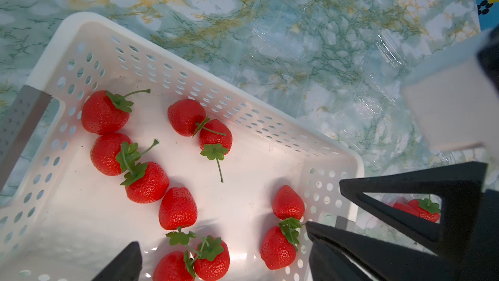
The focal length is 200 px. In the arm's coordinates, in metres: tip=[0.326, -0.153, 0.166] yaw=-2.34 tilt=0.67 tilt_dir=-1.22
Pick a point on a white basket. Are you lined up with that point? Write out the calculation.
White basket: at (70, 26)
Going straight down, the gripper lands at: (182, 204)
Offset right in the image ≈ -0.093 m
Offset up in the image ≈ 0.134 m
Image right, in the arm's axes = (cos(yaw), sin(yaw)) = (cos(-2.34), sin(-2.34)) = (-0.696, -0.718)
Image up, in the arm's axes = (-sin(yaw), cos(yaw)) = (0.718, -0.696)
Move = offset right · image right + offset up · image up = -0.093 · (-0.696, -0.718) + 0.134 · (0.718, -0.696) = (0.161, -0.026) m
New position = tip + move = (0.326, -0.153) + (0.161, -0.026) = (0.487, -0.179) m
Distance to move = √(0.161² + (-0.026)²) = 0.163 m
Lined up (within 0.02 m)? 0.163 ≥ 0.02, so no
